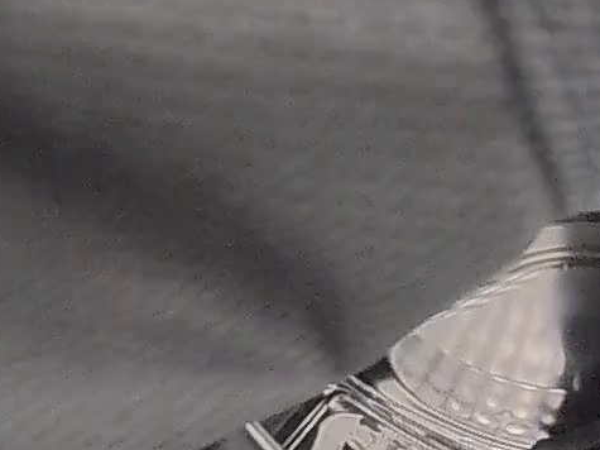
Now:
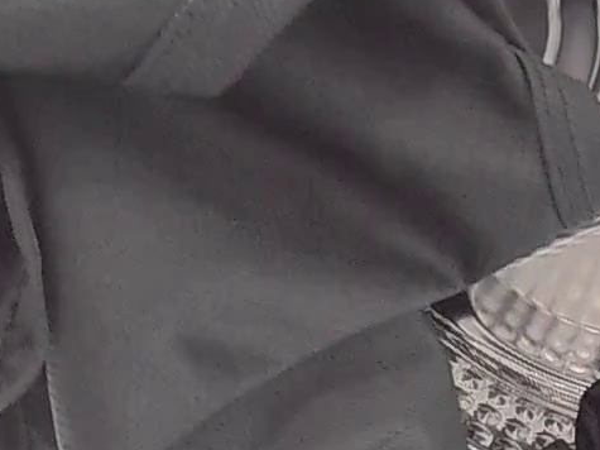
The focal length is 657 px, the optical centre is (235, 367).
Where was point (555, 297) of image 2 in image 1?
[485, 354]
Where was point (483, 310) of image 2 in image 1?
[406, 373]
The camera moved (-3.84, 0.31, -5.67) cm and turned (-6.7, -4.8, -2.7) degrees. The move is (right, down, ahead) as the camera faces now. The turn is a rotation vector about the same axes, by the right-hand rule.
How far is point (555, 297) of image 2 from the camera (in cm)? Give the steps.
Match in image 1: (485, 354)
Lens distortion: too large to triangulate
Depth by eye ~ 50.9 cm
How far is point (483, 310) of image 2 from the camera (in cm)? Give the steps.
Match in image 1: (406, 373)
Lens distortion: too large to triangulate
Depth by eye ~ 56.0 cm
